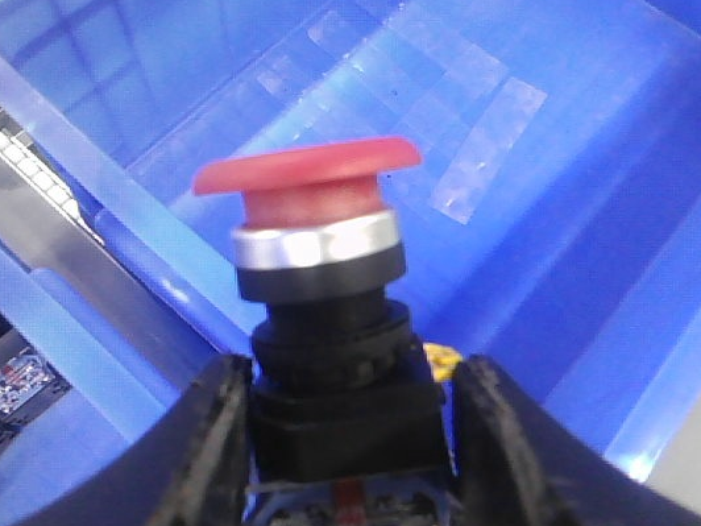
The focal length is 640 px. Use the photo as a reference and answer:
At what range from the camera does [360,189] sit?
103 millimetres

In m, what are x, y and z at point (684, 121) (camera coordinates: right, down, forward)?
(0.238, -0.101, 0.465)

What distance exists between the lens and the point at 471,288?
412 millimetres

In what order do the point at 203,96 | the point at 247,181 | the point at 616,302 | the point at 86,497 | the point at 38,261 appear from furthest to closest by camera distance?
the point at 203,96 → the point at 616,302 → the point at 38,261 → the point at 247,181 → the point at 86,497

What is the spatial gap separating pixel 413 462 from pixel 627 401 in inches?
6.67

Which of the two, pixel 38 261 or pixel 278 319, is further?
pixel 38 261

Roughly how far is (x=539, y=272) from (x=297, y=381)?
0.34m

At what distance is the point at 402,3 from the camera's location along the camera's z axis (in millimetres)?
494

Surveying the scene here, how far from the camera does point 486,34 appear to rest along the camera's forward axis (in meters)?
0.49

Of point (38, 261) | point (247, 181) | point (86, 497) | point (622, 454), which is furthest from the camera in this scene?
point (38, 261)

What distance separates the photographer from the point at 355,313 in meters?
0.10

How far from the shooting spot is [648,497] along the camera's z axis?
2.83 inches

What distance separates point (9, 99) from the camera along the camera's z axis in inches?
10.05

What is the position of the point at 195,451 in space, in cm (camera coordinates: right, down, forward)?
(-1.9, 2.4, 8.2)

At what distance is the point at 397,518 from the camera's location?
10.4 centimetres

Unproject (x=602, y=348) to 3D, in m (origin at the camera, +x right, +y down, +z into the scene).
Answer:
(0.148, 0.050, 0.383)

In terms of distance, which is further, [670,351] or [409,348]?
[670,351]

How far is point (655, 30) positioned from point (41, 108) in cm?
44.4

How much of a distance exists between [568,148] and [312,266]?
397 mm

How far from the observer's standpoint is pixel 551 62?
48.0cm

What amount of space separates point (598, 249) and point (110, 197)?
31.2 centimetres

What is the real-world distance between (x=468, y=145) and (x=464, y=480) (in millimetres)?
370

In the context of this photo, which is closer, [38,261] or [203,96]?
[38,261]
